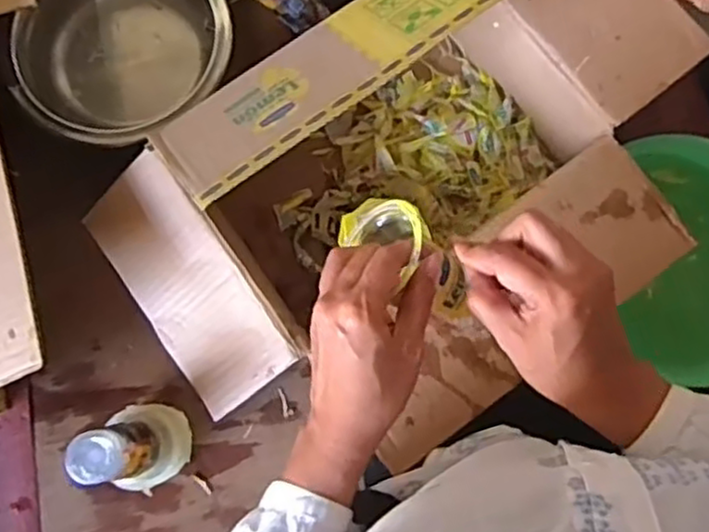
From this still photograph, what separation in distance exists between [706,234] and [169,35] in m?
0.604

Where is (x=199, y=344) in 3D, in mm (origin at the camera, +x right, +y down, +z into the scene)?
(-139, 70, 648)

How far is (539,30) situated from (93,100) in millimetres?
466

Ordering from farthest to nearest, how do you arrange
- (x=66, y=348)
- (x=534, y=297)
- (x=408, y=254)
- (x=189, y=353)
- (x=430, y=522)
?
(x=66, y=348)
(x=189, y=353)
(x=408, y=254)
(x=534, y=297)
(x=430, y=522)

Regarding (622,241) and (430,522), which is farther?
(622,241)

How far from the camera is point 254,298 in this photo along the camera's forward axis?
2.021 ft

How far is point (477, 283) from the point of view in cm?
43.5

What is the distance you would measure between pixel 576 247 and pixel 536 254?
0.076 ft

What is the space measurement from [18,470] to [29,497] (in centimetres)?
2.8

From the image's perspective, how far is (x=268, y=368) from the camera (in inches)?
24.50

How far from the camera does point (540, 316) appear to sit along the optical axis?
0.402m

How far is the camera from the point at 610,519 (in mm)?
287

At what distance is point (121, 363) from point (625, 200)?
1.671 feet

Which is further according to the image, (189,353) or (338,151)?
(338,151)

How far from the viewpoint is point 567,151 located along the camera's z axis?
718 millimetres

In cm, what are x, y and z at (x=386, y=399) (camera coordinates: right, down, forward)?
(1.9, 7.8, 42.4)

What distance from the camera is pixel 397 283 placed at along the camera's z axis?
0.434 metres

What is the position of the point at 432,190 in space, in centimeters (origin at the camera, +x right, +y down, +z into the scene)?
(8.0, -7.7, 73.1)

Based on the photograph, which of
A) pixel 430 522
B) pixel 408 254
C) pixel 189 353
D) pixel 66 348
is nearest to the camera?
pixel 430 522

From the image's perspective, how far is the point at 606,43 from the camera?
0.650 metres

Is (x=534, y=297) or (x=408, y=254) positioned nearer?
(x=534, y=297)

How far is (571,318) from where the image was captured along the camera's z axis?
0.394 metres

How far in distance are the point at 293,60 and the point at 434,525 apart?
451 millimetres
